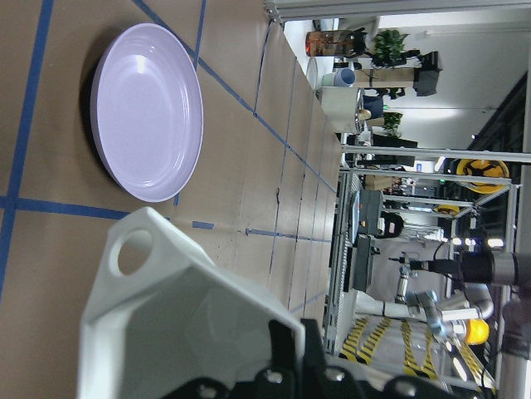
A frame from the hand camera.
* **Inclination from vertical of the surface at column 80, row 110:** 90°
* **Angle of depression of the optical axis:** 19°
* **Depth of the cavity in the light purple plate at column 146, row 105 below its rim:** 0.021 meters
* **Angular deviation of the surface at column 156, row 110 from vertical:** 89°
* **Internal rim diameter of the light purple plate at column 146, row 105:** 0.190 meters
